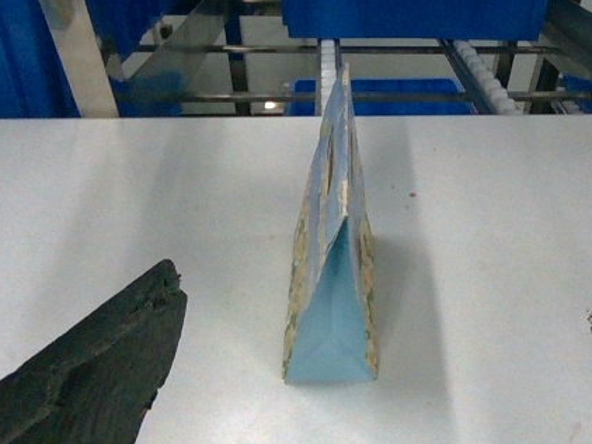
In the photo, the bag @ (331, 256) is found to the left of the gripper.
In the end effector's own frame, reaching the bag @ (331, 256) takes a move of 0.028 m to the left, 0.104 m down and 0.128 m forward.
